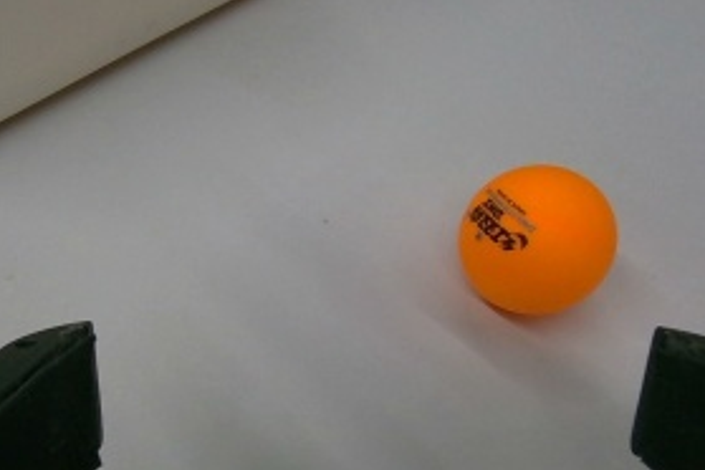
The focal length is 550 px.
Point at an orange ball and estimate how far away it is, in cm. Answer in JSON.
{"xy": [536, 238], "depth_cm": 13.1}
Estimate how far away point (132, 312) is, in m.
0.17
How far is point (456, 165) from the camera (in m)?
0.19
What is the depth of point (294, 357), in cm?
15.5
